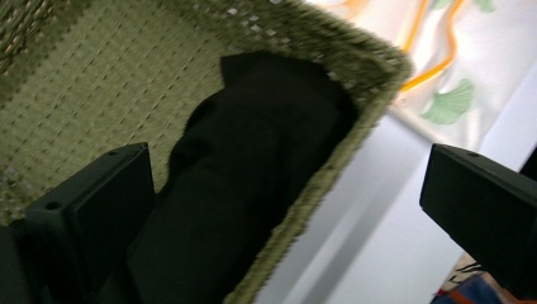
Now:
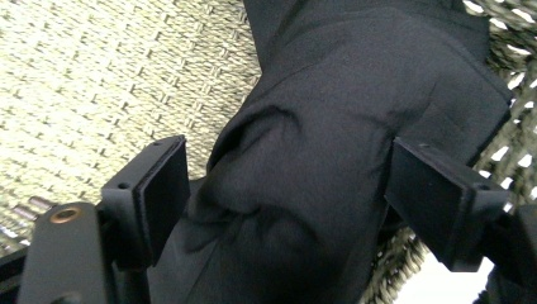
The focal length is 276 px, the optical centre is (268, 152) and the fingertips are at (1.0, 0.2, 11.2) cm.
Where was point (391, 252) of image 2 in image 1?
[290, 215]
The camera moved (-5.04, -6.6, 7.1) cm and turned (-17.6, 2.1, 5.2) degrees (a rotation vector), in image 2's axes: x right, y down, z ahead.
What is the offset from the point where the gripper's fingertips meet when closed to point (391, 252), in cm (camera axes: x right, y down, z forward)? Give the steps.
In image 1: (290, 215)
Lens distortion: small
Corrected for the turn = (290, 215) rotated by (17.6, -2.1, -5.2) degrees = (281, 127)
Parallax in y = 127 - 252 = -125 px
Pixels from centre = 127 - 152 = -25 px
Depth = (focal length * move down - pixels from centre * move ahead) / parallax = (276 * (-6.6) - (-25) * 7.1) / (-125) = (-1821.6 - (-177.5)) / (-125) = -1644.1 / (-125) = 13.2 cm
Right of the camera = (x - centre x) * depth / focal length = (391 - 268) * 13.2 / 276 = 5.9 cm
Down from the camera = (y - centre y) * depth / focal length = (252 - 152) * 13.2 / 276 = 4.8 cm
From the fingertips = (right, down, depth) - fingertips = (5.9, 4.8, 13.2) - (1.0, 0.2, 11.2) = (4.9, 4.6, 2.0) cm
Between the fingers? no
